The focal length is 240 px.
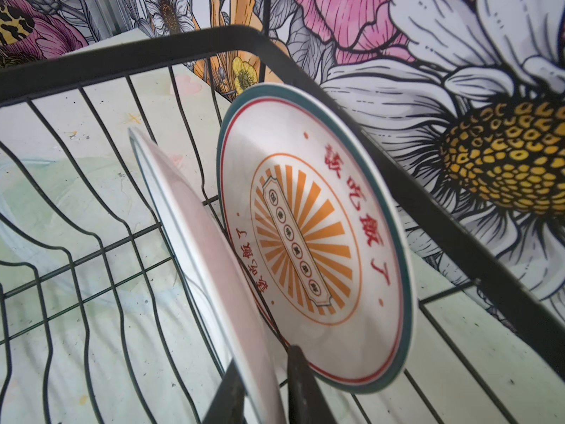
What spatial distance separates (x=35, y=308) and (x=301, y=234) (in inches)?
9.93

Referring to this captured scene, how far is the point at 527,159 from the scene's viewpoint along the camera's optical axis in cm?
17.3

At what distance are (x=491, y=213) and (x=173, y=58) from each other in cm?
26.3

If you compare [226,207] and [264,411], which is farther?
[226,207]

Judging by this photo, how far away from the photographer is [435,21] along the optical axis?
16.5cm

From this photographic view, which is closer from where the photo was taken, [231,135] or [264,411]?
[264,411]

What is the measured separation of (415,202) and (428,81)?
12.4 cm

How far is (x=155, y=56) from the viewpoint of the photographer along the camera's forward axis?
0.480 feet

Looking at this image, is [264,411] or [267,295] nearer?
[264,411]

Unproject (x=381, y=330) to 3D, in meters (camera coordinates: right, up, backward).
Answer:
(0.043, -0.049, -0.106)

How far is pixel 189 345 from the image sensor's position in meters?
0.199

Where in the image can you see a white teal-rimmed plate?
(198, 235)

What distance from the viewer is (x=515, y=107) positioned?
16.3 centimetres

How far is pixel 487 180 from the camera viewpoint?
0.195 meters

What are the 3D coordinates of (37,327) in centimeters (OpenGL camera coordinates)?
(-21.7, -9.5, -19.1)

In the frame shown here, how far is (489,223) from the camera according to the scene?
8.34 inches

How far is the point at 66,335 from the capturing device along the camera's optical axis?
0.626 ft

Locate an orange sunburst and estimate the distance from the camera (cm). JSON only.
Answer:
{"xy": [312, 235], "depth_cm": 13.7}

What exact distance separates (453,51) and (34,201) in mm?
405
